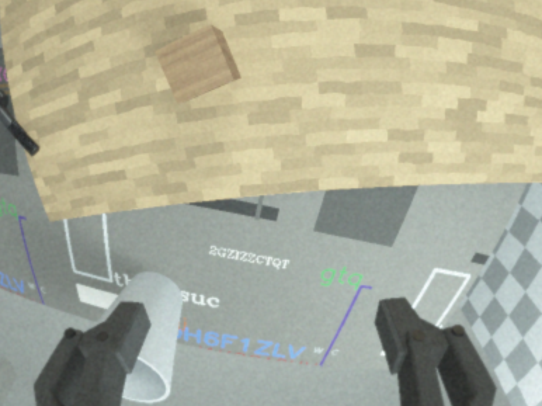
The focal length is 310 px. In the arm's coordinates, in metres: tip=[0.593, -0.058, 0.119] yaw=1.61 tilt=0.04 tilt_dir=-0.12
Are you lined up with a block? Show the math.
Block: pixel (198, 63)
Going straight down, the gripper lands at: (270, 175)
Error right in the picture: about -0.039 m
Error up in the picture: about 0.089 m
Picture right, in the arm's axes = (cos(yaw), sin(yaw)) = (cos(1.61), sin(1.61)) = (-0.039, 0.999)
Picture up, in the arm's axes = (-sin(yaw), cos(yaw)) = (-0.999, -0.039)
Move = error right * picture right + error up * picture up = -0.039 * (-0.039, 0.999) + 0.089 * (-0.999, -0.039) = (-0.087, -0.042) m
Target = tip + move = (0.593, -0.058) + (-0.087, -0.042) = (0.506, -0.100) m
Length of the move = sqrt((-0.087)^2 + (-0.042)^2) = 0.097 m
Lined up (within 0.02 m)? 0.097 >= 0.02, so no
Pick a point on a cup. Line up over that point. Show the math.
Cup: pixel (159, 339)
Going straight down, the gripper lands at: (270, 175)
Error right in the picture: about -0.094 m
Error up in the picture: about -0.104 m
Picture right, in the arm's axes = (cos(yaw), sin(yaw)) = (cos(1.61), sin(1.61)) = (-0.039, 0.999)
Picture up, in the arm's axes = (-sin(yaw), cos(yaw)) = (-0.999, -0.039)
Move = error right * picture right + error up * picture up = -0.094 * (-0.039, 0.999) + (-0.104) * (-0.999, -0.039) = (0.108, -0.090) m
Target = tip + move = (0.593, -0.058) + (0.108, -0.090) = (0.701, -0.148) m
Length of the move = sqrt(0.108^2 + (-0.090)^2) = 0.141 m
Already lined up (within 0.02 m)? 0.141 >= 0.02, so no
